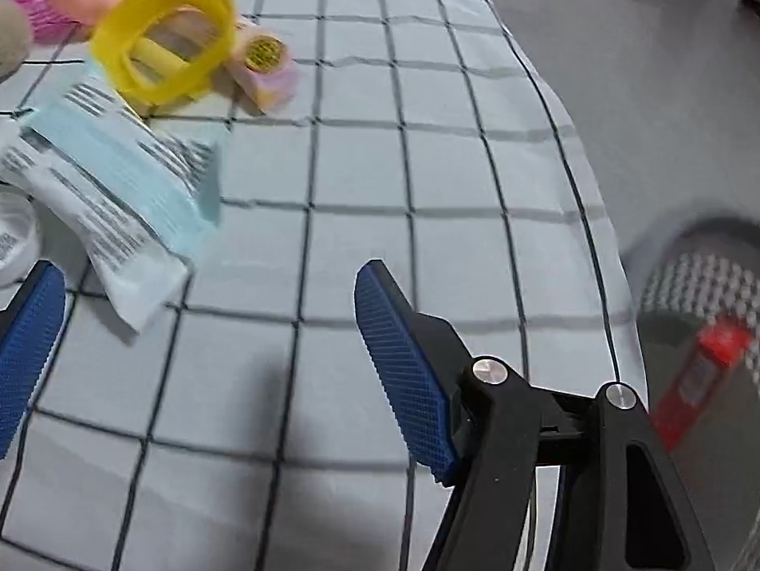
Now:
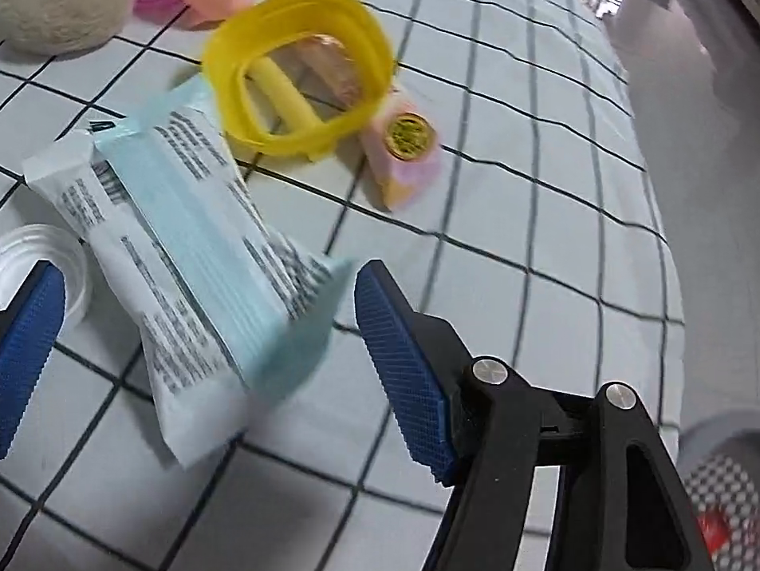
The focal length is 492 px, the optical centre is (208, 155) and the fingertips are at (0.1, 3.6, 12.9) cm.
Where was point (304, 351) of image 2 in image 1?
[207, 211]
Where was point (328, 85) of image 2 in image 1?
[198, 44]
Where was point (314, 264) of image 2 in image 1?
[195, 144]
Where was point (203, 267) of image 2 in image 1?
[114, 170]
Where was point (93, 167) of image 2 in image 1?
[21, 136]
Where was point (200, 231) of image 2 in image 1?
[106, 147]
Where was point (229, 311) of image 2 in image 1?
[140, 192]
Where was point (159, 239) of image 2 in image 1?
[77, 162]
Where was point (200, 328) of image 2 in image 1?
[121, 213]
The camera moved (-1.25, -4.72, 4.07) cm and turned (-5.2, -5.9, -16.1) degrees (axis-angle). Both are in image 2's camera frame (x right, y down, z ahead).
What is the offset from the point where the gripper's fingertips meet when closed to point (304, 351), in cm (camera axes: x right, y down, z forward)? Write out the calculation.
Match in image 1: (207, 211)
Lens distortion: too large to triangulate
Estimated depth ≈ 12.4 cm
Right of the camera ≈ 2.6 cm
Down from the camera ≈ 5.3 cm
From the fingertips = (right, down, depth) − fingertips = (2.6, 5.3, 12.4) − (0.1, 3.6, 12.9) = (2.5, 1.7, -0.5) cm
Between the fingers? maybe
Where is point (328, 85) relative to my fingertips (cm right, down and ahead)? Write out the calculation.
Match in image 1: (198, 44)
Lens distortion: small
With the camera's turn undone = (198, 44) rotated by (5.2, 5.9, 16.1) degrees = (287, 4)
Parallax in y = 4 − 85 = -81 px
Pixels from centre = 4 − 155 = -151 px
Depth = (focal length × move down − pixels from centre × move ahead) ÷ parallax = (492 × (-4.72) − (-151) × 4.07) ÷ (-81) = (-2322.24 − (-614.57)) ÷ (-81) = -1707.67 ÷ (-81) = 21.1 cm
Right of the camera ≈ 5.3 cm
Down from the camera ≈ -3.1 cm
From the fingertips = (right, down, depth) − fingertips = (5.3, -3.1, 21.1) − (0.1, 3.6, 12.9) = (5.2, -6.7, 8.2) cm
Between the fingers? no
